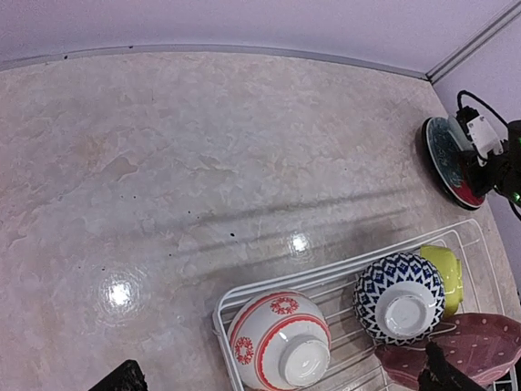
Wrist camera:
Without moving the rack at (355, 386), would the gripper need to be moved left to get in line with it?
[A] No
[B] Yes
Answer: [A]
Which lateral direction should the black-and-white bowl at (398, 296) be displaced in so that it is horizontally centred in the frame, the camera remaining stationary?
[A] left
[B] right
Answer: [A]
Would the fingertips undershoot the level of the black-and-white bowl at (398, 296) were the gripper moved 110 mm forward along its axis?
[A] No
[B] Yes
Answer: [B]
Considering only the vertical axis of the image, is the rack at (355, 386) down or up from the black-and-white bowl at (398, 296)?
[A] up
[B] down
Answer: [B]
